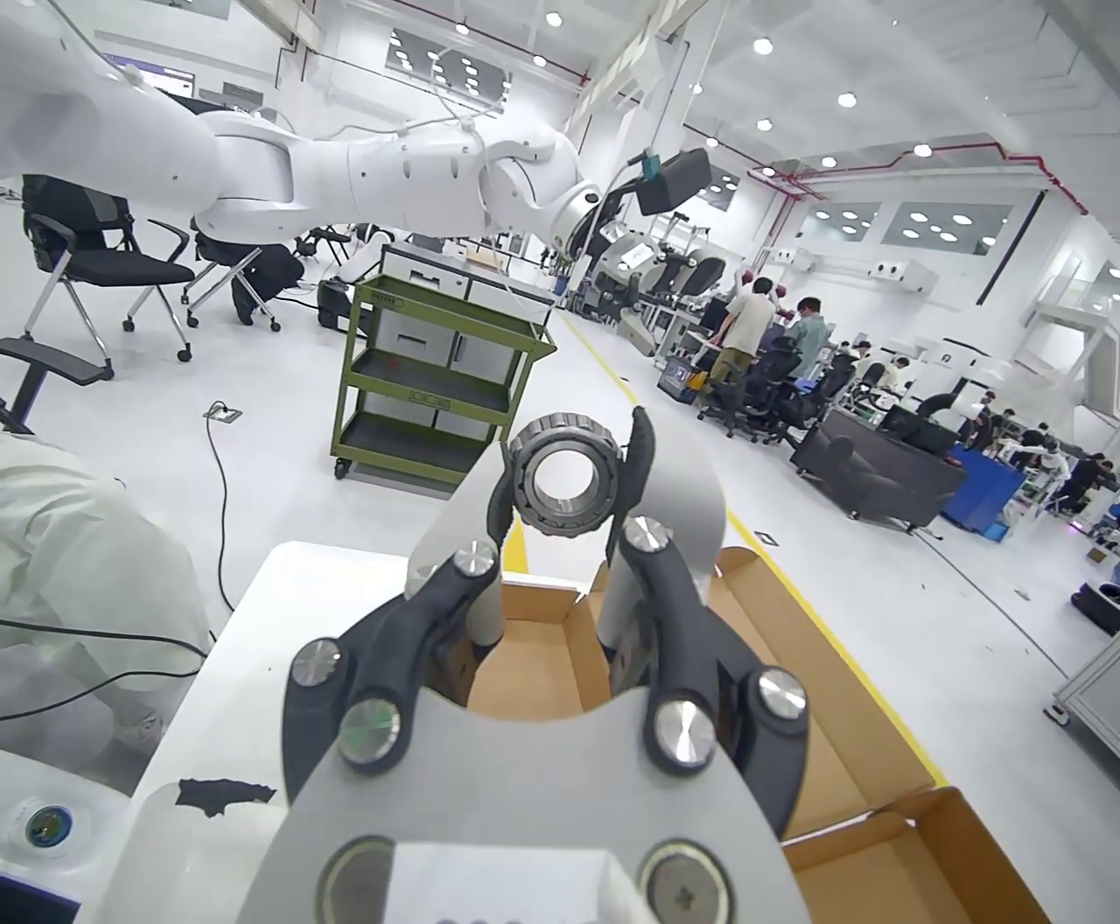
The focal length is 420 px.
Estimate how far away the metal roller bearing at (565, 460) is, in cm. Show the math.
True size ≈ 3.8 cm
Opposite edges: (561, 412), (573, 535)
Size in the image = √((573 - 561)² + (535 - 412)²) = 124 px
Distance from the camera = focal length × true size / size in the image = 420 × 3.8 / 124 = 12.9 cm
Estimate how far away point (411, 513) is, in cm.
160.2
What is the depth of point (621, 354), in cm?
487.8
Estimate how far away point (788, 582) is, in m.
2.029
